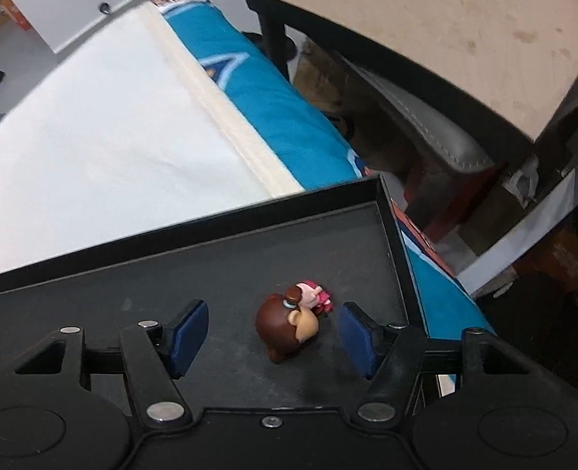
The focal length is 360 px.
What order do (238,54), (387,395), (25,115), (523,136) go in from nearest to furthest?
(387,395) → (523,136) → (238,54) → (25,115)

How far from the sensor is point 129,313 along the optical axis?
0.234 m

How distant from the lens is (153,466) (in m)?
0.044

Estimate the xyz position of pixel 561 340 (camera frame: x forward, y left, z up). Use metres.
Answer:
(0.388, -0.392, -0.153)

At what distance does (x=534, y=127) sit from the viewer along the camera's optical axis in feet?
0.771

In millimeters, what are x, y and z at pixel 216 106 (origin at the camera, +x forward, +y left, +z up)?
(274, 59, 104)

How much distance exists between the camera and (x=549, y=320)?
1.323ft

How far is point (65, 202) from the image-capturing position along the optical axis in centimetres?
28.3

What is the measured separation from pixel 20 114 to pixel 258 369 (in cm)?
43.5

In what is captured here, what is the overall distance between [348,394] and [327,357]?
0.025 m

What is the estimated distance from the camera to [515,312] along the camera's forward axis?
0.413 m

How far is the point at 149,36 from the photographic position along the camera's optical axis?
332mm

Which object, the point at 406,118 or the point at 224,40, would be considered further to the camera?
the point at 224,40

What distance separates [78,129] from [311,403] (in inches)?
12.91

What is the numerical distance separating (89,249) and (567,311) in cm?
60.0

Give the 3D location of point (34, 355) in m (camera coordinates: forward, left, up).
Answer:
(0.068, 0.061, -0.030)

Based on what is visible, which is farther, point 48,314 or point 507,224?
point 507,224

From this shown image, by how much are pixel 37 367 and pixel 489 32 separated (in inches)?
16.59

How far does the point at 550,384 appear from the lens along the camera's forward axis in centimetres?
5.7

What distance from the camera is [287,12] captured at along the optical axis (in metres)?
0.310

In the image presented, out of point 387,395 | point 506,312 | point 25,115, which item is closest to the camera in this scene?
point 387,395

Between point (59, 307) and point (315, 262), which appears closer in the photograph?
point (315, 262)

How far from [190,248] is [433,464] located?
217 millimetres
